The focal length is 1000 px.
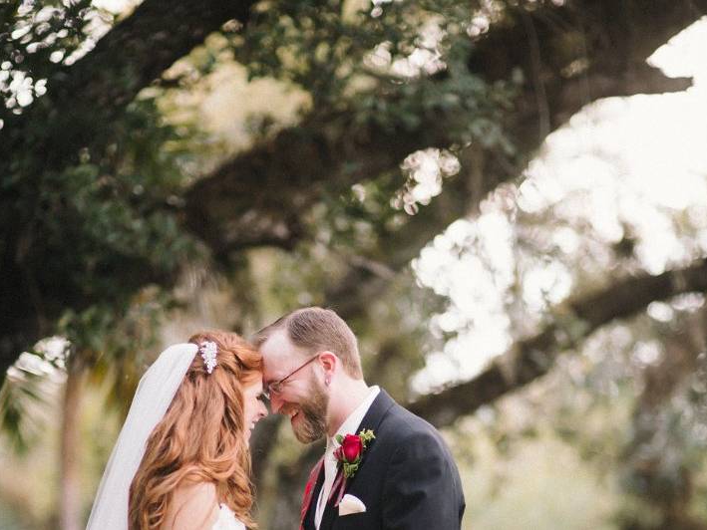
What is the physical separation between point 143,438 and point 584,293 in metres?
6.53

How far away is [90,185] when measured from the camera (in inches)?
232

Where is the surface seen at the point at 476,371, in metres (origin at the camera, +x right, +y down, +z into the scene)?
(1.23, 1.06, 10.04)

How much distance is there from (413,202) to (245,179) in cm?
129

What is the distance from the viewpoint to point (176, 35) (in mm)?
5880

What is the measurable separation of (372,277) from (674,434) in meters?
3.57

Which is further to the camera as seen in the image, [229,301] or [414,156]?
[229,301]

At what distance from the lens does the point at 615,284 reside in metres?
9.60

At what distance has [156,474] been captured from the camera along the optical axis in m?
3.62

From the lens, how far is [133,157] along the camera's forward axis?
22.5 ft

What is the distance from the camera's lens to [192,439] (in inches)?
144

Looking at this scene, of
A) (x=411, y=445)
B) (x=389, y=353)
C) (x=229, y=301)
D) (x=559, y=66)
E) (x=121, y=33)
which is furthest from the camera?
(x=389, y=353)

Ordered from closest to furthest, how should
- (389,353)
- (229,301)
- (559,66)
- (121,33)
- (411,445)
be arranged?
1. (411,445)
2. (121,33)
3. (559,66)
4. (229,301)
5. (389,353)

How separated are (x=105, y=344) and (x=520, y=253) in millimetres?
3304

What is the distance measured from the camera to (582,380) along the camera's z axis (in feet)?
31.2

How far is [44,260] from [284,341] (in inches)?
129

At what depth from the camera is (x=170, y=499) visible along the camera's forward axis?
357cm

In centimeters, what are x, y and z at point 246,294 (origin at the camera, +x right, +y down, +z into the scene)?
(-98, 27, 924)

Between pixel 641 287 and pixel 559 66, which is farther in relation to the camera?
pixel 641 287

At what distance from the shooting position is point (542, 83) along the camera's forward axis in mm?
7153

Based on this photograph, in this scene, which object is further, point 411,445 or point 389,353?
point 389,353

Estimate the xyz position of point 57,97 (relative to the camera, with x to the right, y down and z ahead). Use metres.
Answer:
(-1.70, -0.96, 5.75)

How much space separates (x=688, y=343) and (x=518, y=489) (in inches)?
591
